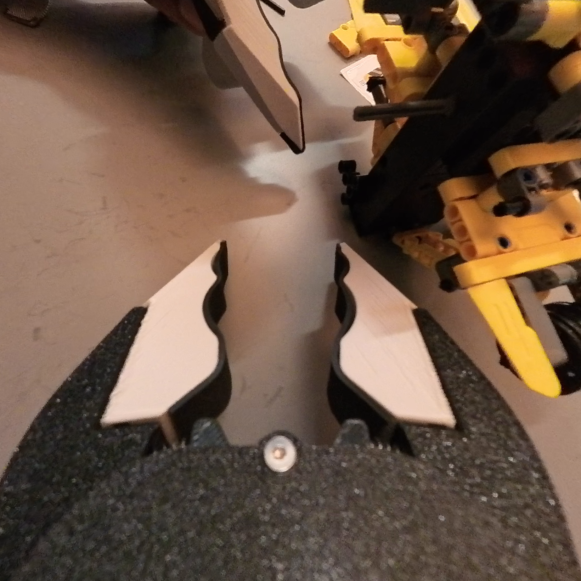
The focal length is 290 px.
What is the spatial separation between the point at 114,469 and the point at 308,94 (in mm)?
230

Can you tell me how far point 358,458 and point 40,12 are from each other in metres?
0.299

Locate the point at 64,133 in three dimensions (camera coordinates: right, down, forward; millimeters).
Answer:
(-132, -93, 159)

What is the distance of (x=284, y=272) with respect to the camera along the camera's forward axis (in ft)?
0.535

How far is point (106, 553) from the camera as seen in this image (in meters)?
0.043

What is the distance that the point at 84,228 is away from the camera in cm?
14.9

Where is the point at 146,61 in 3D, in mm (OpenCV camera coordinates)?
(-97, -155, 180)

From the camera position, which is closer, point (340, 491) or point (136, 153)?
point (340, 491)

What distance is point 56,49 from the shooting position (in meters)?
0.170

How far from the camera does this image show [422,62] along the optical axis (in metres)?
0.112

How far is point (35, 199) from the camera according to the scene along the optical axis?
148mm

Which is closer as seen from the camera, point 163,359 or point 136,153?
point 163,359

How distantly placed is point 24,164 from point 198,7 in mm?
126

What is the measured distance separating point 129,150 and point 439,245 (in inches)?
7.41

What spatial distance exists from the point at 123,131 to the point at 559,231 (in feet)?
0.734

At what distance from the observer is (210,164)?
171mm

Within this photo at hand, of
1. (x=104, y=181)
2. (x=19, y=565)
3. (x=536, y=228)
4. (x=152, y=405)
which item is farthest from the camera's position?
(x=104, y=181)

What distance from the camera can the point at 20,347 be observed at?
13.3cm

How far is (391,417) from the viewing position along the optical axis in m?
0.065

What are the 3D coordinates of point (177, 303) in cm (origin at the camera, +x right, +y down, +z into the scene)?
(-3.7, 0.4, 9.4)

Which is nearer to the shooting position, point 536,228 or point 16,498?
point 16,498

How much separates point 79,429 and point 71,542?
0.022 meters

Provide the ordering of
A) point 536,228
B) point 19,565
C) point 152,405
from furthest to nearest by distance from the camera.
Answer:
point 536,228 > point 152,405 > point 19,565
